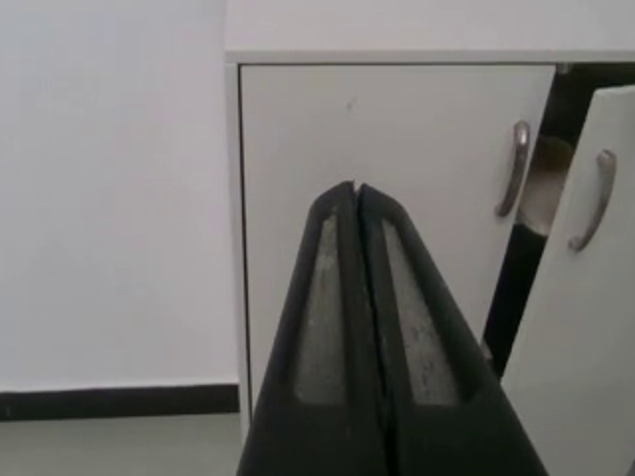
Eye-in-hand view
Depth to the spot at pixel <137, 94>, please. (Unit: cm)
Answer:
approximately 79.6 cm
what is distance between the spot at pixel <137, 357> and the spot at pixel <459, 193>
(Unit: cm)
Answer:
approximately 69.5 cm
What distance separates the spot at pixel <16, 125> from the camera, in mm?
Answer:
approximately 803 mm
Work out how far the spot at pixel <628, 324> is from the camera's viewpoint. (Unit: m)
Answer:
approximately 0.712 m
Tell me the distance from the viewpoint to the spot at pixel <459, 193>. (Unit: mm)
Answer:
approximately 580 mm
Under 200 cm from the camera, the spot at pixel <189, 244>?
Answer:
yep
